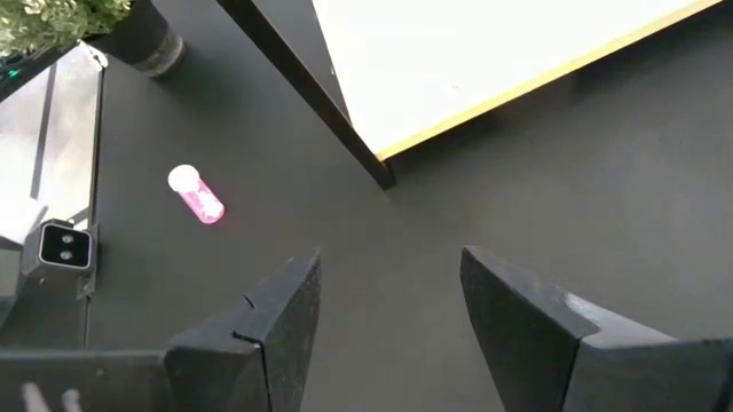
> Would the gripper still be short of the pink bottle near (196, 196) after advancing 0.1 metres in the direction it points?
Yes
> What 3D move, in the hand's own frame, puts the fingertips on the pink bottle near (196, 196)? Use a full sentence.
It's 0.160 metres left, 0.052 metres down and 0.219 metres forward in the gripper's frame.
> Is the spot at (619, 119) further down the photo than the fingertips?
No.
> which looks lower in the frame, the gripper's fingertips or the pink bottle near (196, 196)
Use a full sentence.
In the frame, the gripper's fingertips appear lower than the pink bottle near (196, 196).
